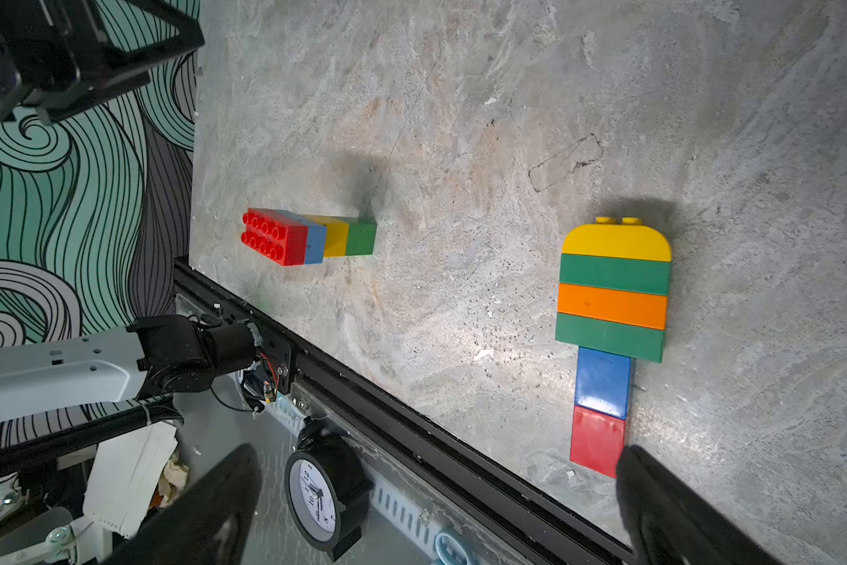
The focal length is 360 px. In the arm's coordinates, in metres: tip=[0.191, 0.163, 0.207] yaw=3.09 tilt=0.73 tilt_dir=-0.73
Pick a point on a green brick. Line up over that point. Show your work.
Green brick: pixel (621, 339)
Going straight down, the gripper lands at: (586, 339)
Offset right in the picture ≈ 0.021 m
Offset up in the picture ≈ 0.003 m
Picture right, in the arm's axes = (cos(yaw), sin(yaw)) = (cos(3.09), sin(3.09)) = (-0.999, 0.052)
Picture up, in the arm's axes = (-sin(yaw), cos(yaw)) = (-0.052, -0.999)
Move = offset right × picture right + offset up × picture up = 0.021 × (-0.999, 0.052) + 0.003 × (-0.052, -0.999) = (-0.021, -0.002) m
New position = tip + move = (0.191, 0.163) + (-0.021, -0.002) = (0.170, 0.161) m
Distance to move = √((-0.021)² + (-0.002)²) = 0.021 m
Lined up already (within 0.02 m)? 0.021 ≥ 0.02, so no
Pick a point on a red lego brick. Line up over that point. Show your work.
Red lego brick: pixel (599, 432)
Going straight down, the gripper lands at: (586, 339)
Offset right in the picture ≈ 0.010 m
Offset up in the picture ≈ -0.057 m
Picture right, in the arm's axes = (cos(yaw), sin(yaw)) = (cos(3.09), sin(3.09)) = (-0.999, 0.052)
Picture up, in the arm's axes = (-sin(yaw), cos(yaw)) = (-0.052, -0.999)
Move = offset right × picture right + offset up × picture up = 0.010 × (-0.999, 0.052) + (-0.057) × (-0.052, -0.999) = (-0.007, 0.057) m
New position = tip + move = (0.191, 0.163) + (-0.007, 0.057) = (0.184, 0.220) m
Distance to move = √((-0.007)² + 0.057²) = 0.057 m
Lined up already (within 0.02 m)? 0.057 ≥ 0.02, so no
